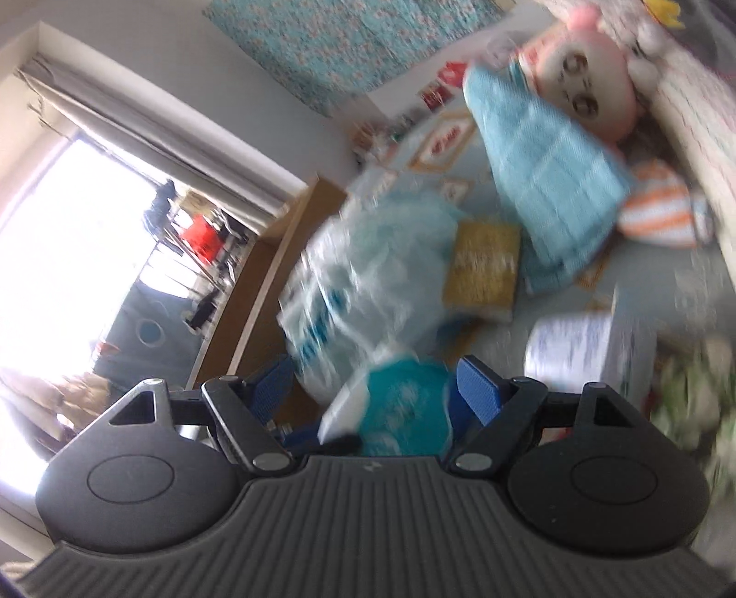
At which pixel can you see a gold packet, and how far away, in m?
[483, 267], 0.250 m

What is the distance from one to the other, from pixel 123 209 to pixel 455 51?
2.804 metres

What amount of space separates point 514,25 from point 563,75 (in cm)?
163.5

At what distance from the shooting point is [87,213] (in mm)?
2167

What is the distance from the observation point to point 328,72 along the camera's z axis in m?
1.697

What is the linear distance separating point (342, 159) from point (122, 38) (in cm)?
154.6

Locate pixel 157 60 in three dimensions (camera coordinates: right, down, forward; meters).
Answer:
(-1.132, -1.162, 1.278)

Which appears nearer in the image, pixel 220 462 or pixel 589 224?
pixel 220 462

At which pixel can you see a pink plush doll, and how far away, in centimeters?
(584,92), 18.6 centimeters

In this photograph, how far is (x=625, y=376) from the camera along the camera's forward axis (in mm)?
124

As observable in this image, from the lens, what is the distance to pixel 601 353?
0.139m

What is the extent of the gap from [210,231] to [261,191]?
0.637 meters

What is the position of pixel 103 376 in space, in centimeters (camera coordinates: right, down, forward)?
(-187.6, 66.4, 181.5)

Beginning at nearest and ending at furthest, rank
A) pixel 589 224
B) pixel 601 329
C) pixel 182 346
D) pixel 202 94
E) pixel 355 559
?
pixel 355 559 < pixel 601 329 < pixel 589 224 < pixel 202 94 < pixel 182 346

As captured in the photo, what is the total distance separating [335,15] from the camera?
1.402m

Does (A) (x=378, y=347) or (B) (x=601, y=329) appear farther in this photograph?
(A) (x=378, y=347)

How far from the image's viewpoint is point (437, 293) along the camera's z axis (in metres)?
0.268

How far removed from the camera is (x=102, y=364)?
6.022ft

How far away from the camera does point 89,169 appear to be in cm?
219.9
